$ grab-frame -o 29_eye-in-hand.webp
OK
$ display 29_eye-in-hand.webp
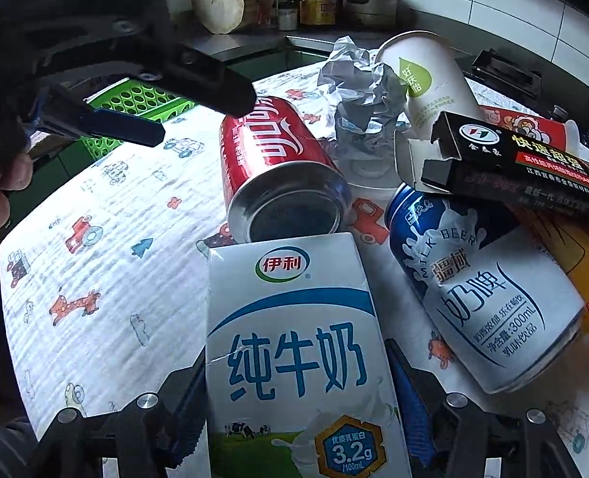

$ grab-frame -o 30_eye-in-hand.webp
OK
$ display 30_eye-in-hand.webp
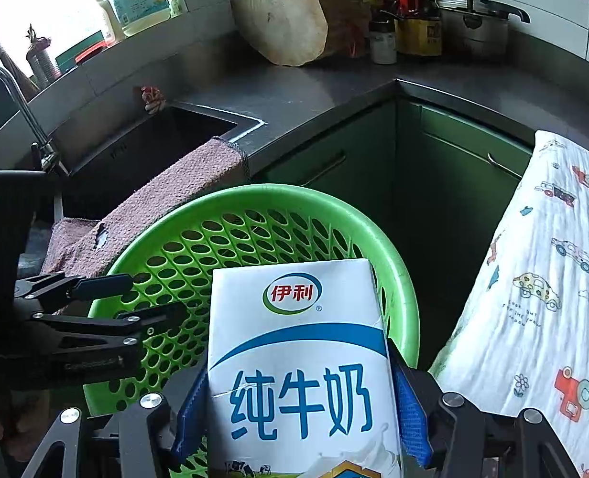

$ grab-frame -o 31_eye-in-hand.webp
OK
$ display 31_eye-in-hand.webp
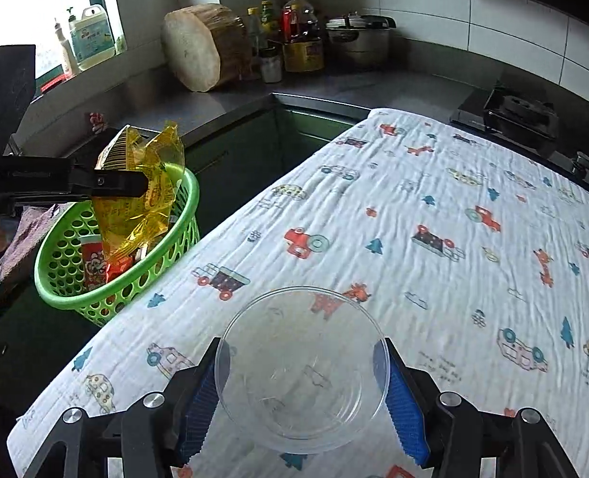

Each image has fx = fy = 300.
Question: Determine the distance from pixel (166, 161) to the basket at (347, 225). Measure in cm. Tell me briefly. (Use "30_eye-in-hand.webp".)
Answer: Estimated: 60.9 cm.

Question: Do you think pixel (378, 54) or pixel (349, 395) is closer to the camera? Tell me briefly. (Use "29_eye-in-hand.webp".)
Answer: Looks like pixel (349, 395).

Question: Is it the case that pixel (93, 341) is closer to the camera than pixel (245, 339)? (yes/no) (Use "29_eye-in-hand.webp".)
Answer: No

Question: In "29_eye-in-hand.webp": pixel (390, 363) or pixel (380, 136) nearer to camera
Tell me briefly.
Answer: pixel (390, 363)

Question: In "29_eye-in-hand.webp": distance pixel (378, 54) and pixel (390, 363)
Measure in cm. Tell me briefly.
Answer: Roughly 20.8 cm.

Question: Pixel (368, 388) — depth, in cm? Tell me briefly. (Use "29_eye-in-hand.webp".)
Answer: Roughly 8.0 cm from the viewpoint.

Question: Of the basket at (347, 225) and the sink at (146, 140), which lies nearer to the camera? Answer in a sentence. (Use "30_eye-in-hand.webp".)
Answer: The basket is closer.

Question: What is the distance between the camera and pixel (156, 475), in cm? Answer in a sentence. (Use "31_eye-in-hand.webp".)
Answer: It's about 4.2 cm away.

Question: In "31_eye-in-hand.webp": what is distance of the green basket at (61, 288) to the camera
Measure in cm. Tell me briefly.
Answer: 31.7 cm.

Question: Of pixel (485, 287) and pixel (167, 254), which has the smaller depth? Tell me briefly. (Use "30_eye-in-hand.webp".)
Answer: Closer: pixel (485, 287)

